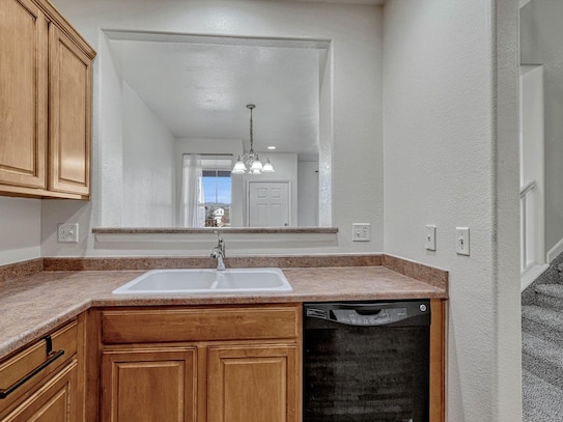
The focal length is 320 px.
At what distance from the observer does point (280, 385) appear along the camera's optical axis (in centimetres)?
131

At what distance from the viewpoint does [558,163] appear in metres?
3.05

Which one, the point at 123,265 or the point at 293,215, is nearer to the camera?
the point at 123,265

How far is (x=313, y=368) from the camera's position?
1.35m

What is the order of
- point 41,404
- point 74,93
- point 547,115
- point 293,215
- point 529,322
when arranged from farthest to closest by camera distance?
point 293,215
point 547,115
point 529,322
point 74,93
point 41,404

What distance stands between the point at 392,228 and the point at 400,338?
0.72 m

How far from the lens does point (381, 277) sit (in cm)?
170

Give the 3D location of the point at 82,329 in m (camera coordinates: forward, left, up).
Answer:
(1.20, 0.78, -0.46)

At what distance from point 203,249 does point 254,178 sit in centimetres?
485

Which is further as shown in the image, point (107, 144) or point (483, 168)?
point (107, 144)

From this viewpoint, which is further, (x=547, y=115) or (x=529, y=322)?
(x=547, y=115)

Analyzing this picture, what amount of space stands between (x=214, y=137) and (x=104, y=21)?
3736 mm

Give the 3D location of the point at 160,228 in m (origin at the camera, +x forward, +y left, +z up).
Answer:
(1.93, 0.75, -0.11)

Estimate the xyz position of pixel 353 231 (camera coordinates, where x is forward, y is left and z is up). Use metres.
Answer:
(2.03, -0.45, -0.13)

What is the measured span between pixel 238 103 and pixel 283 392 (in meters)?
3.32

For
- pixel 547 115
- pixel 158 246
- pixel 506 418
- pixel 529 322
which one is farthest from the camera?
pixel 547 115

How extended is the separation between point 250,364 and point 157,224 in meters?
3.66

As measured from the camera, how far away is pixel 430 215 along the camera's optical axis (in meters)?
1.53

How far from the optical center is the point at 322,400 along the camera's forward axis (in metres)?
1.34

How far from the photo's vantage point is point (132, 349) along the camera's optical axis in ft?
4.11

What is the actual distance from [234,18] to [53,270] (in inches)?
73.3

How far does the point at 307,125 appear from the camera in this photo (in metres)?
4.89

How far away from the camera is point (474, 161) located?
125 centimetres
